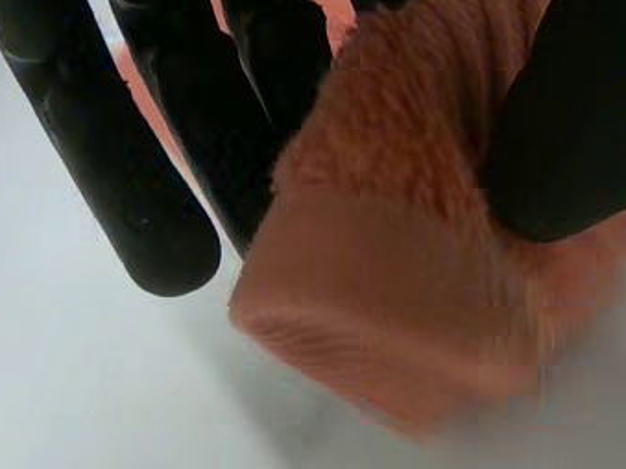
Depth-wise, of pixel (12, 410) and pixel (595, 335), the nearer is pixel (595, 335).
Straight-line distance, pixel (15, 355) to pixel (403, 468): 17 cm.
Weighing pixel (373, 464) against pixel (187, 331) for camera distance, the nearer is pixel (373, 464).
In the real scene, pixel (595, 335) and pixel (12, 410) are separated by 20 cm, point to point.
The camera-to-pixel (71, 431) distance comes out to 22 cm.
